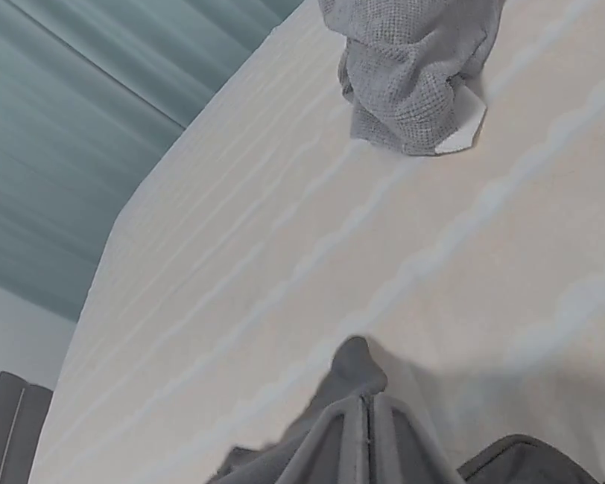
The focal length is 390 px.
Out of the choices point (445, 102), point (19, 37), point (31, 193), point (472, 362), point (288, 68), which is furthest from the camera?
point (31, 193)

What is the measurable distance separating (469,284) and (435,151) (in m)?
0.099

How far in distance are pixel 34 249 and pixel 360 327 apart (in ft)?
7.757

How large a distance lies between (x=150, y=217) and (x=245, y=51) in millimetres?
841

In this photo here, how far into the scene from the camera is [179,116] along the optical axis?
153.5cm

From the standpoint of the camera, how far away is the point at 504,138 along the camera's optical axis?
0.206 m

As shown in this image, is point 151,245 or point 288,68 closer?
point 288,68

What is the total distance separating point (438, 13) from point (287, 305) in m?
0.244

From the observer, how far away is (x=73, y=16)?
1.209 m

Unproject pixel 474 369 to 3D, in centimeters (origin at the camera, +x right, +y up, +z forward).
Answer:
(7.6, -5.9, 16.0)

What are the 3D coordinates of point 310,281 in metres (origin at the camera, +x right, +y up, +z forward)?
(0.006, -0.030, 0.287)

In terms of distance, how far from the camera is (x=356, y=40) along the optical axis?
0.244 m

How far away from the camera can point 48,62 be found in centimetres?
131.7

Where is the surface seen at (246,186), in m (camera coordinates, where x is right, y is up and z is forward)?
(-0.072, 0.069, 0.487)

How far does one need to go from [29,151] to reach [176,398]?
1.768 metres

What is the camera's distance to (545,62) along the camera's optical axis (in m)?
0.203

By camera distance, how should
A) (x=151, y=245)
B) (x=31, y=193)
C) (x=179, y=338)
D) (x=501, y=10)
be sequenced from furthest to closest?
(x=31, y=193) > (x=151, y=245) > (x=179, y=338) > (x=501, y=10)

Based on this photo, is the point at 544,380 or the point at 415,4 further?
the point at 415,4

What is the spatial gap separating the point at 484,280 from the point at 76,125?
1.795 meters

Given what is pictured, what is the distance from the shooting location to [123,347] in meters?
0.571

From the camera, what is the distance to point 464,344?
0.171 m

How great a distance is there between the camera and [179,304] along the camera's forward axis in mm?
465

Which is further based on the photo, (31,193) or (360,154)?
(31,193)
